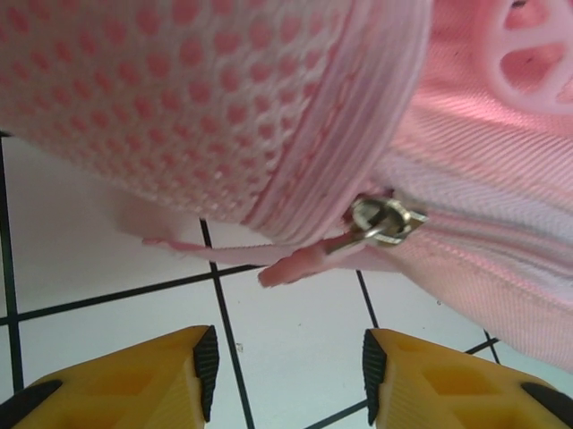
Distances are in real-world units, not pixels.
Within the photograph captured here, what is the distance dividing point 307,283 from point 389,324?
0.223ft

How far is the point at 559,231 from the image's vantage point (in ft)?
0.272

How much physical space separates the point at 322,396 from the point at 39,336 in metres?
0.156

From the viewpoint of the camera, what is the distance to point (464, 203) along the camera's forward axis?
0.263 ft

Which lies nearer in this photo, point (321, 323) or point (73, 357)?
point (73, 357)

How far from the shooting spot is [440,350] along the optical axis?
0.076 metres

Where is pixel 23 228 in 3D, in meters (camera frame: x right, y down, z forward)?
(-0.134, 0.006, 0.180)

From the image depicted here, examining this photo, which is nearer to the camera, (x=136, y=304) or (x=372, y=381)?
(x=372, y=381)

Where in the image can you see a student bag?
[180,107]

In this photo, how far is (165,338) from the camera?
82mm

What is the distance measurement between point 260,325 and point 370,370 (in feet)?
0.428

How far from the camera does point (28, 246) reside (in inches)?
7.04

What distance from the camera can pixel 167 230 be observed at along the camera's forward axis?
0.684 feet

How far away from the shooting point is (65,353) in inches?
6.70

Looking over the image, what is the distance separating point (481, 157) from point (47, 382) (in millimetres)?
97

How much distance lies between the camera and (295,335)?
0.218 m

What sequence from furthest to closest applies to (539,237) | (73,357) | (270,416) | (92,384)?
1. (270,416)
2. (73,357)
3. (539,237)
4. (92,384)

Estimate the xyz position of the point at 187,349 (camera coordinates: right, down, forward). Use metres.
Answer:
(-0.021, 0.029, 0.076)
